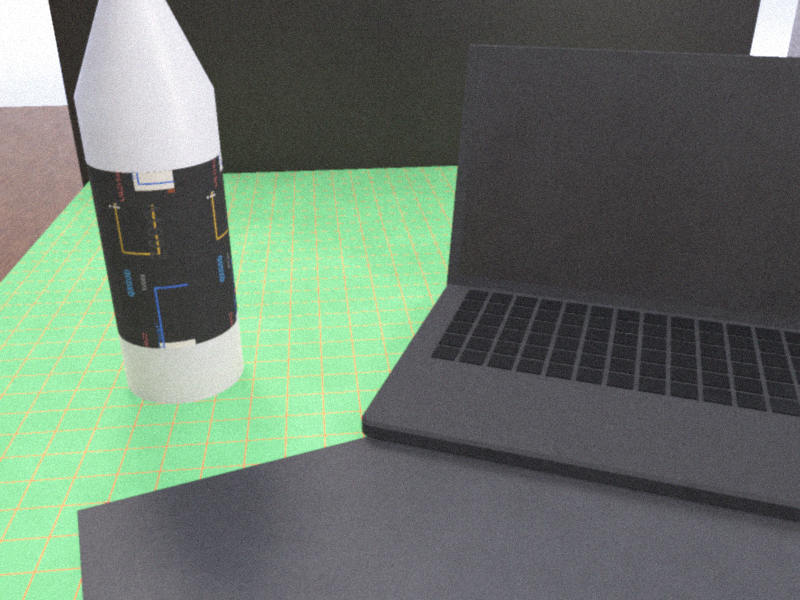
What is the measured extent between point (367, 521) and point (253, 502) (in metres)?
0.062

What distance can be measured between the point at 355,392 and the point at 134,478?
5.67 inches

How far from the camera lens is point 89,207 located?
82.1cm

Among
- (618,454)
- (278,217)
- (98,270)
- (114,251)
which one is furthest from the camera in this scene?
(278,217)

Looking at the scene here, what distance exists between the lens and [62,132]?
383.6 cm

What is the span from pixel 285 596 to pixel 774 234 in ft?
1.348

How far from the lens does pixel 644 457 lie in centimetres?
40.6

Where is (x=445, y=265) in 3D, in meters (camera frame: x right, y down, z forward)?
(0.041, -0.031, 0.675)

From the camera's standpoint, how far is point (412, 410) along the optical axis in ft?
1.465

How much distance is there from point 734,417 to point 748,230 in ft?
0.528

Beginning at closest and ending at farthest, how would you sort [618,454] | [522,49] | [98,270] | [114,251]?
[618,454] → [114,251] → [522,49] → [98,270]

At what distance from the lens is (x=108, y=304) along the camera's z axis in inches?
23.80

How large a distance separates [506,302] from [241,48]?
0.497 metres

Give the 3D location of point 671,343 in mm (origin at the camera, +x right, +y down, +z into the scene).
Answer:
(186, 30, 517)

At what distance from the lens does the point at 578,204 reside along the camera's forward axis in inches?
22.36

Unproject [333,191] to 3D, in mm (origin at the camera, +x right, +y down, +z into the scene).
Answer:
(-77, -125, 870)

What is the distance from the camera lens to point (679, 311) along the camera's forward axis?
559 millimetres

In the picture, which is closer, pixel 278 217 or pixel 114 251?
pixel 114 251

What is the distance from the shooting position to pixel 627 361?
0.495 m

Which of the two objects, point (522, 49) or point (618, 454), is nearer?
point (618, 454)

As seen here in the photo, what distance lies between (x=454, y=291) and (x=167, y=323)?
0.234m

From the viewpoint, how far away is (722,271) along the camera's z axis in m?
0.545

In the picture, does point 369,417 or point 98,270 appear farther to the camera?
point 98,270
